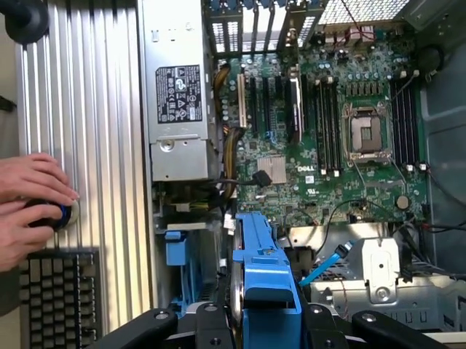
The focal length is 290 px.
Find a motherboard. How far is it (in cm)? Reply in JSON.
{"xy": [353, 147], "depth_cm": 46.0}
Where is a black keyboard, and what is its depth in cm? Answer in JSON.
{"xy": [59, 281], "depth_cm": 45.9}
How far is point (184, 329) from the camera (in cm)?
10.5
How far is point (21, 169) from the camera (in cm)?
42.0
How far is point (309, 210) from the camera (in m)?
0.464
